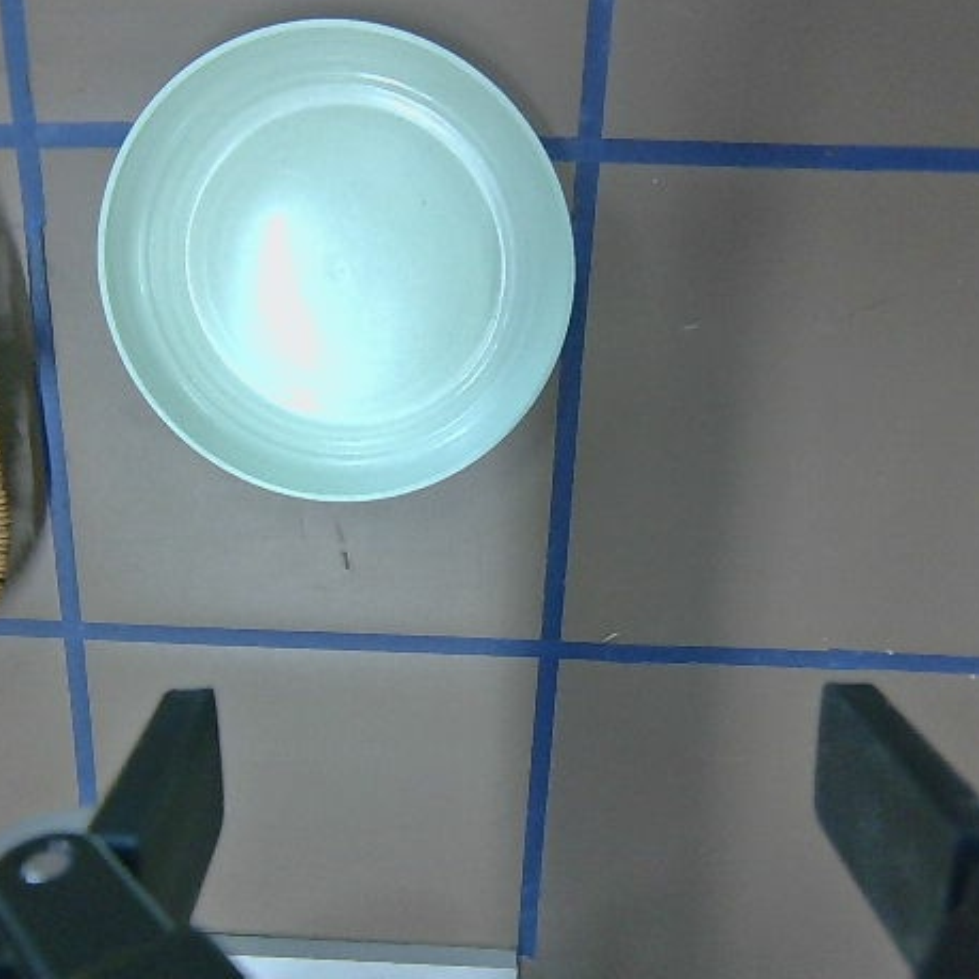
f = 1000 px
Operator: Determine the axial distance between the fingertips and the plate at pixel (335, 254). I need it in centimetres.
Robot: 28.6
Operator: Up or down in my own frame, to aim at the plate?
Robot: up
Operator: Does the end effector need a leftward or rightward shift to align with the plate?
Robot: left
